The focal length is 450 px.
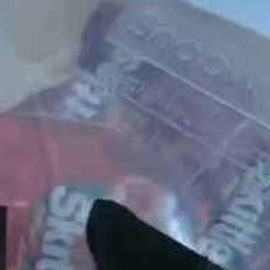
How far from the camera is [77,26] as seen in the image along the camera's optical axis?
20.2 centimetres

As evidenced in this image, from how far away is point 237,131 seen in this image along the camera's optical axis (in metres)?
0.185

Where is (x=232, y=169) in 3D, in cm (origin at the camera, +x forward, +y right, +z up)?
(17.8, 3.4, -1.3)

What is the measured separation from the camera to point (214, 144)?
7.15 inches

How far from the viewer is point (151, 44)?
19.9 centimetres

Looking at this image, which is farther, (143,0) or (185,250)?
(143,0)

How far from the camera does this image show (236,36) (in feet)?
0.670

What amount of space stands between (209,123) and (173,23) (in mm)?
49

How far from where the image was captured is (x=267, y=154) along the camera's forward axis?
183 millimetres

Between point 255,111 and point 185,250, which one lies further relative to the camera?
point 255,111

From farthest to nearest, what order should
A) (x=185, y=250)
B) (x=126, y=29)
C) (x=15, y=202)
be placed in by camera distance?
1. (x=126, y=29)
2. (x=15, y=202)
3. (x=185, y=250)

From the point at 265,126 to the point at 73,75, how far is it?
7.6cm

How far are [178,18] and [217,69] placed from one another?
0.029 m

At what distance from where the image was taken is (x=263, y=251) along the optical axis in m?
0.169

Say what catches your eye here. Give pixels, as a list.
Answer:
- candy [48,250]

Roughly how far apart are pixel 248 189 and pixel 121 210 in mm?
83

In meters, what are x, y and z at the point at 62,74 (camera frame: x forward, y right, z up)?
(0.190, -0.031, 0.026)

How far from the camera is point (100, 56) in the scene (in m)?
0.195
